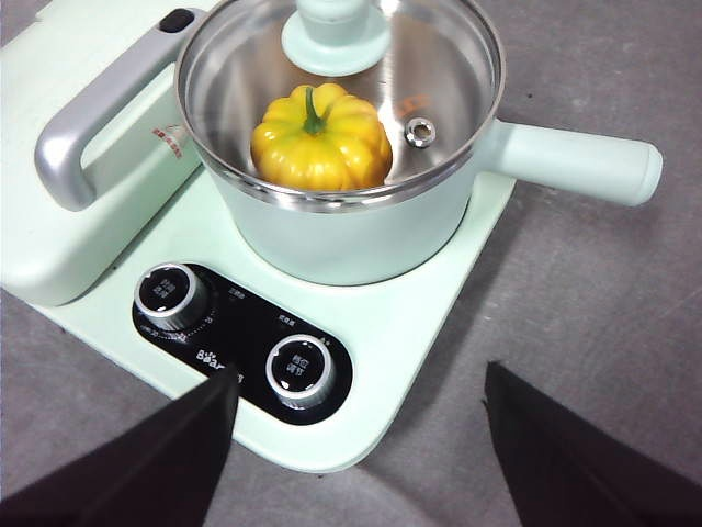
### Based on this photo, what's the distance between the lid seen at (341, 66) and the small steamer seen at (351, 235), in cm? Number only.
7.4

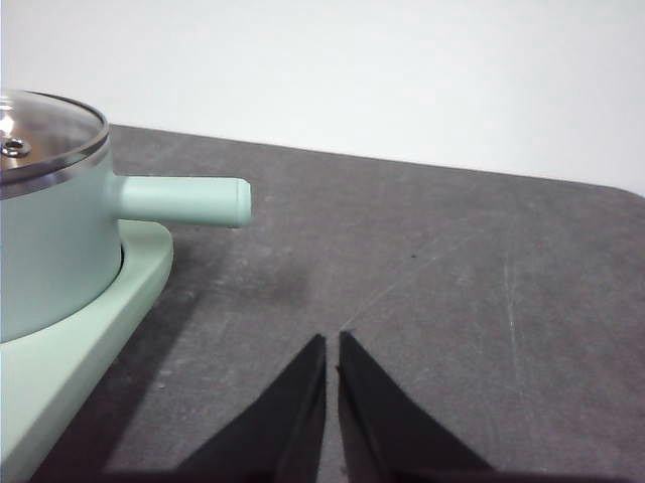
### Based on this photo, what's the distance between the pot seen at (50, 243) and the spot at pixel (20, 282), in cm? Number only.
2.4

